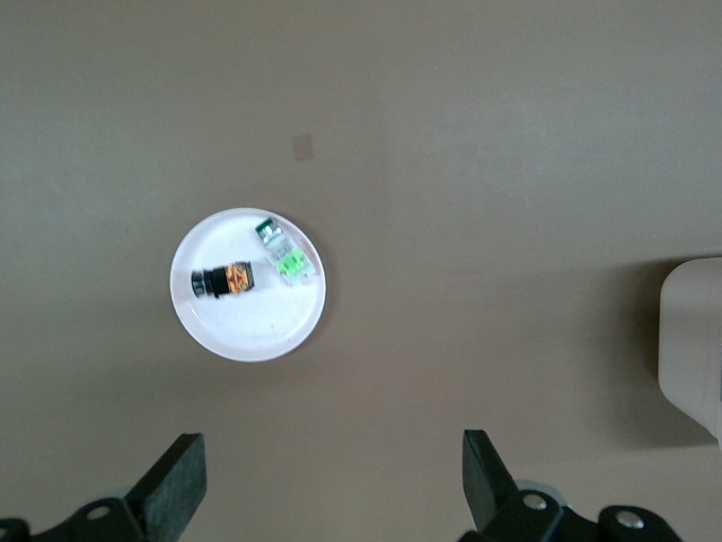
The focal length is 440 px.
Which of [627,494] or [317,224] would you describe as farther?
[627,494]

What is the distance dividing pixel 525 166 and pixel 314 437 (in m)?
0.438

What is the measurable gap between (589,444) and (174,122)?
0.676m

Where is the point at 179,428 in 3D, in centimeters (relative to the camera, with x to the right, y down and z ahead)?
(-24.2, 20.0, 56.9)

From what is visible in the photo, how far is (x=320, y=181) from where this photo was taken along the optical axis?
0.529 m

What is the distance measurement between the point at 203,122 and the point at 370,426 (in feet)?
1.421

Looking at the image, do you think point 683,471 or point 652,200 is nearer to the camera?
point 652,200

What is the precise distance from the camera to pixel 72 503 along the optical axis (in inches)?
22.74

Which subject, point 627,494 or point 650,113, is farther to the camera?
point 627,494

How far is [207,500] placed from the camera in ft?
1.917

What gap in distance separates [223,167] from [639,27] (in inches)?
20.60

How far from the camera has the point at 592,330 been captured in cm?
56.7

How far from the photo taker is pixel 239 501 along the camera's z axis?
1.923 feet

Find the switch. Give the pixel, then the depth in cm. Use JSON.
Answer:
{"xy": [223, 281], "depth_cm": 51.4}

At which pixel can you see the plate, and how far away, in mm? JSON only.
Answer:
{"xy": [251, 333], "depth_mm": 552}

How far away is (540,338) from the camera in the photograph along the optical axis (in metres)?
0.567

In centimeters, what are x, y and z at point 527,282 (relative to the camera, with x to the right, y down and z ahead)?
(20.7, 0.9, 55.6)

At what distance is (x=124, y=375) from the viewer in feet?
1.825

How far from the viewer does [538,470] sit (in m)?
0.593
